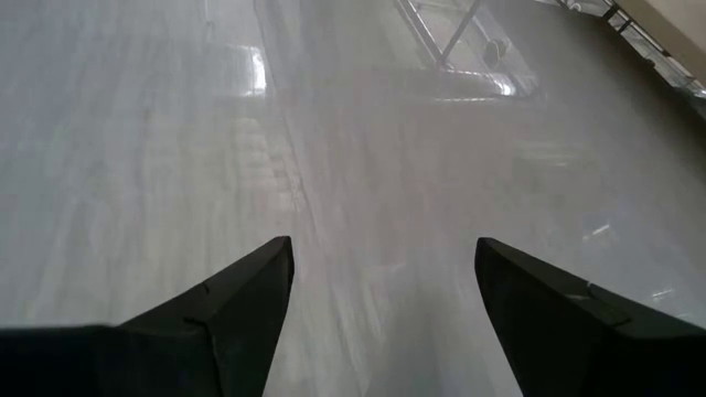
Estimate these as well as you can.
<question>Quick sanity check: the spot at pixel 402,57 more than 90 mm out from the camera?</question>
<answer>yes</answer>
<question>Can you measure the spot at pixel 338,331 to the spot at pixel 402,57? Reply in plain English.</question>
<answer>151 mm</answer>
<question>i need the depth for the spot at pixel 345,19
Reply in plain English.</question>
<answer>201 mm from the camera.</answer>
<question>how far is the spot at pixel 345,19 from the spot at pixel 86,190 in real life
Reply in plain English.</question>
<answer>That's roughly 156 mm.</answer>
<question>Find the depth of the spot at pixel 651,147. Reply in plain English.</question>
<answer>It's roughly 228 mm from the lens.</answer>
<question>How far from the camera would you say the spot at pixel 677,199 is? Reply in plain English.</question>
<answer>The camera is 204 mm from the spot at pixel 677,199.</answer>
